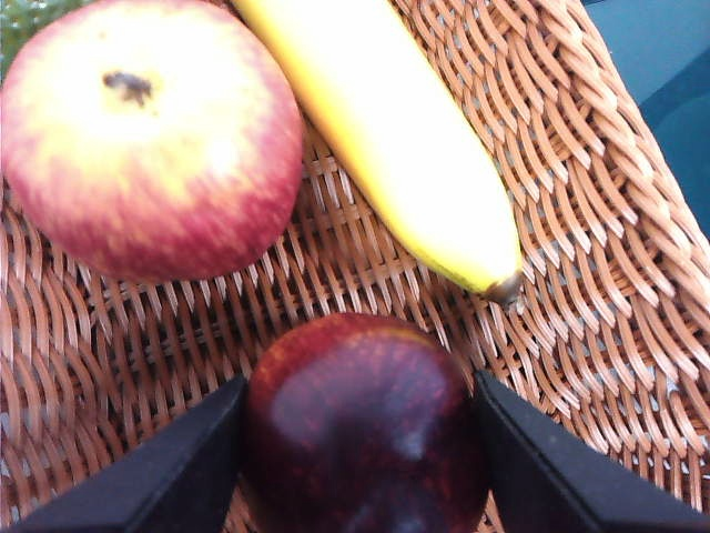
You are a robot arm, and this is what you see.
In camera coordinates, the spot at (227, 238) has a depth of 120 mm.
Between the spot at (508, 420) and the spot at (614, 344), the lens is nearest to the spot at (508, 420).
The distance separating the spot at (227, 238) and the spot at (614, 344) is roughly 109 mm.
Measured from the camera, the spot at (219, 483) is 99 mm away.
As the crow flies, the spot at (92, 228) to the spot at (219, 483) is 59 mm.
From the viewpoint of this photo, the spot at (671, 299) is 128 mm away.
The distance from the camera to the spot at (235, 123) is 111 mm.
Seen from the camera, the spot at (92, 228) lies at a depth of 108 mm.
